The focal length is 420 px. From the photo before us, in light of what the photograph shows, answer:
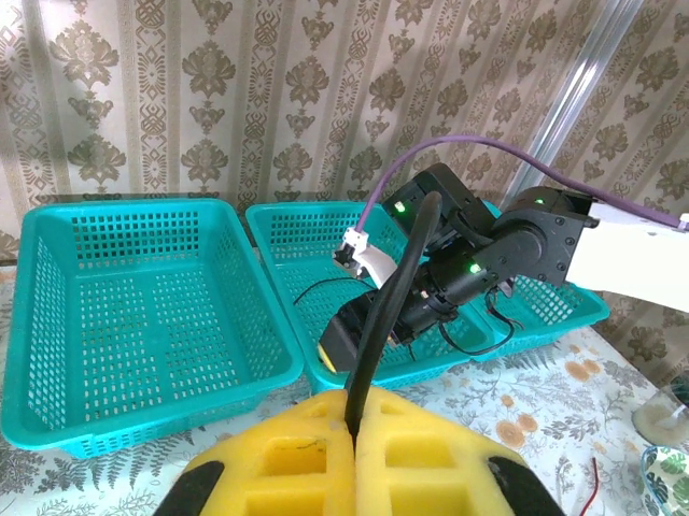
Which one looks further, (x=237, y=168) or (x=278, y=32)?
(x=237, y=168)

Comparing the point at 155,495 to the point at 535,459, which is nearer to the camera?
the point at 155,495

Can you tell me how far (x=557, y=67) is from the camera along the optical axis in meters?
0.807

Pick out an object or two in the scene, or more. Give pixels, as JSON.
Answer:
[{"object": "black cable", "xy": [393, 285]}]

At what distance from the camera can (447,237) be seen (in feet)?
1.244

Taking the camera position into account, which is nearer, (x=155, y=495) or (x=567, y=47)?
(x=155, y=495)

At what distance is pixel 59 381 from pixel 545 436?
2.003 feet

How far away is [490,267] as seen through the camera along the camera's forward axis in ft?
1.150

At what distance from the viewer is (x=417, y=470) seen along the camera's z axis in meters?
0.062

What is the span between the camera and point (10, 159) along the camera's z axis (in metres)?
0.522

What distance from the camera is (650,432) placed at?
61.6 centimetres

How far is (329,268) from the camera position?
29.55 inches

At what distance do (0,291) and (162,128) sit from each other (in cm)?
30.3

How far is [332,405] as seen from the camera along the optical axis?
0.275 ft

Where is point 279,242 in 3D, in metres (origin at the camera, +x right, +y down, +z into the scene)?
(-0.117, -0.028, 0.717)

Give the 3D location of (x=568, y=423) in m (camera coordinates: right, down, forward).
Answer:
(0.323, 0.241, 0.608)

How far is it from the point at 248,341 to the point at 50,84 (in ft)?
1.276

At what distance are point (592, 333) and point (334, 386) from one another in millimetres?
600
